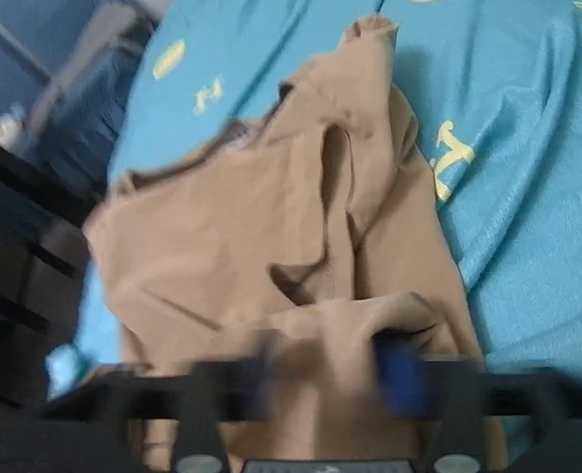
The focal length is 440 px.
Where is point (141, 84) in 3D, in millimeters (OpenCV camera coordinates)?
(-240, -238, 644)

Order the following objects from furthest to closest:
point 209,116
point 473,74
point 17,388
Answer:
point 17,388 → point 209,116 → point 473,74

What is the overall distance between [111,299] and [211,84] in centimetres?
28.0

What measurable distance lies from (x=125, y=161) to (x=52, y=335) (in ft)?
3.729

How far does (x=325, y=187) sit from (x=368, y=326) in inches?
4.43

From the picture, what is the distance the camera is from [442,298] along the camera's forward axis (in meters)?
0.180

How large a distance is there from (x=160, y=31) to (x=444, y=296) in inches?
28.22

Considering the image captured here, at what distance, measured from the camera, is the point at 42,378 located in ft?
4.261

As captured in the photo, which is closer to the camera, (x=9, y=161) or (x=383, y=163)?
(x=383, y=163)

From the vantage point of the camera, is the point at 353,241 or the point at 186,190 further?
the point at 186,190

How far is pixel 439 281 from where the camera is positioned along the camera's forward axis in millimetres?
185

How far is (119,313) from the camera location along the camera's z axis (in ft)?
0.899

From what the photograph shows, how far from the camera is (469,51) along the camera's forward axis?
0.260 metres

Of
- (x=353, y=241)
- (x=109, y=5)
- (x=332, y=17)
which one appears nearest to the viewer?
(x=353, y=241)

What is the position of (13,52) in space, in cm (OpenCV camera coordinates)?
(-93.4, -60.0, 115.8)

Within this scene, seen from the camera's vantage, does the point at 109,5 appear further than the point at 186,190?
Yes

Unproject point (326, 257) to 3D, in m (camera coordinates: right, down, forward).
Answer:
(0.016, 0.010, 0.203)

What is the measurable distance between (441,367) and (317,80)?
7.85 inches

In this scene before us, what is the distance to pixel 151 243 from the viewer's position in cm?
29.6

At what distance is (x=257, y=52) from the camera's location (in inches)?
17.21

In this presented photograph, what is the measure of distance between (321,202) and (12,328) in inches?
72.31

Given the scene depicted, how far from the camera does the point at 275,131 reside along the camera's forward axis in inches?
10.16

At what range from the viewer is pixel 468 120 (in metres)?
0.223
